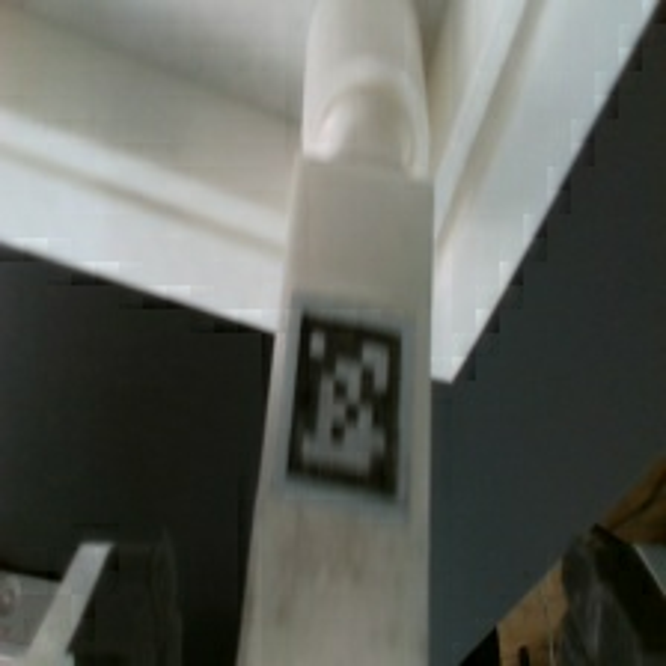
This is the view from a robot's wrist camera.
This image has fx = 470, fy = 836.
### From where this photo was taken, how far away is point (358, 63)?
0.113 m

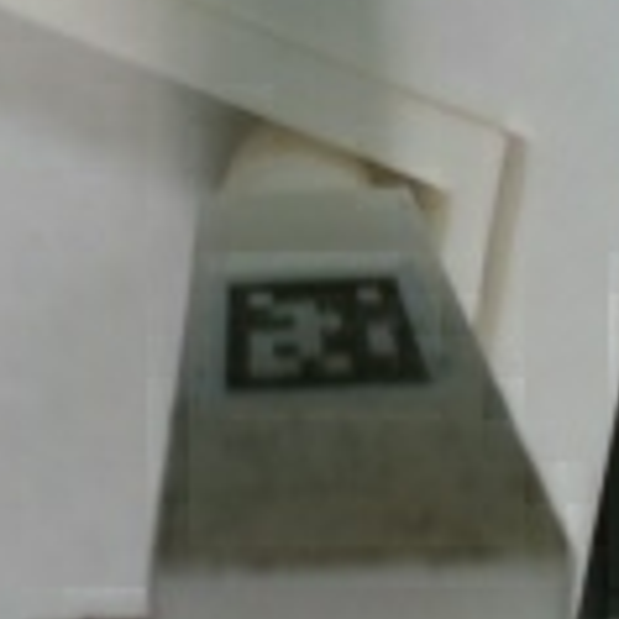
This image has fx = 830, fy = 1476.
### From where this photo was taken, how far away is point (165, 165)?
0.151 m

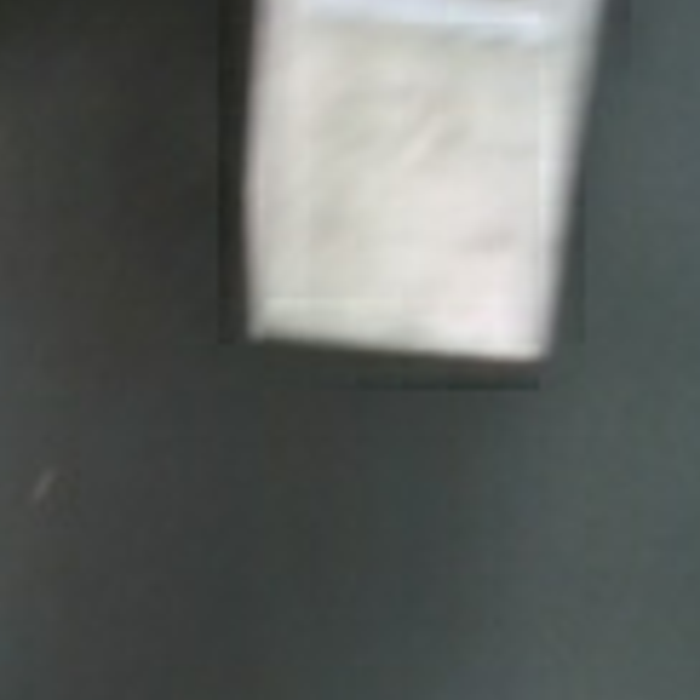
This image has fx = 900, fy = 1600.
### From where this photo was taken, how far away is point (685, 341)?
0.136 m

